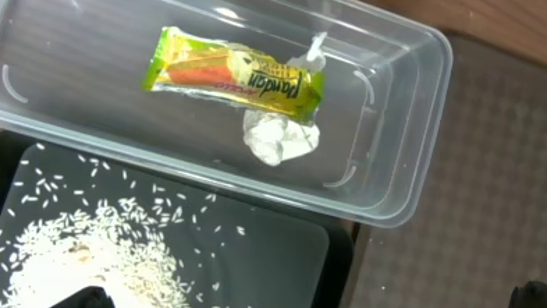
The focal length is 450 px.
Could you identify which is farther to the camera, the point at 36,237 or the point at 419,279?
the point at 419,279

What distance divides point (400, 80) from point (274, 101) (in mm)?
102

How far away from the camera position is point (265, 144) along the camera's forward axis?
0.344 m

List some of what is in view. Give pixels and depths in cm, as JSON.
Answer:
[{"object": "crumpled tissue", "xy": [281, 137], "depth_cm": 34.4}, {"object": "crinkly green-and-yellow wrapper", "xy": [234, 74], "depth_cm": 33.7}]

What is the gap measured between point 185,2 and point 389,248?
0.266 m

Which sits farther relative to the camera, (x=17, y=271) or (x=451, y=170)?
(x=451, y=170)

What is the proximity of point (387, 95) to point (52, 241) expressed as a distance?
28.8 centimetres

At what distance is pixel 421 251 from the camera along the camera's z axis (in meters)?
0.384

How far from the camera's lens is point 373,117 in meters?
0.380

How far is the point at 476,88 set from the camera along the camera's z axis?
1.295ft

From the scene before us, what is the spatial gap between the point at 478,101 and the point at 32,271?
0.392 meters

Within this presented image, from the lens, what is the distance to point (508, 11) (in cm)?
40.4

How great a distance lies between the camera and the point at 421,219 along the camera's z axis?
0.385 meters

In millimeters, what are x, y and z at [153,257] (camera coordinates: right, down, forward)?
(-93, 81, 364)

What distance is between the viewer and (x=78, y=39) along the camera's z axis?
36.4 cm

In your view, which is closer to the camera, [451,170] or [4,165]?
[4,165]

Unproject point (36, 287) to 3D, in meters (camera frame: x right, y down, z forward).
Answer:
(-0.177, 0.101, 0.354)

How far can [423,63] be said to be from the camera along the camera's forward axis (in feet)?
0.999
